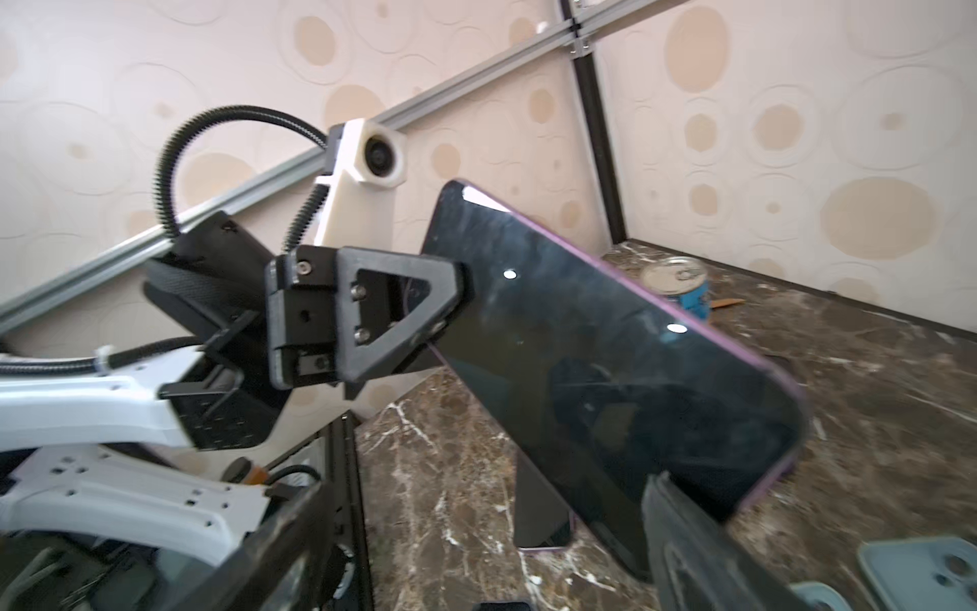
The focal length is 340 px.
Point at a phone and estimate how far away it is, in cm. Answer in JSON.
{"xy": [622, 393], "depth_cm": 10.0}
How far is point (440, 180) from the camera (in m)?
0.648
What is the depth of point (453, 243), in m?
0.153
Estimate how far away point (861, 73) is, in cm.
37.5
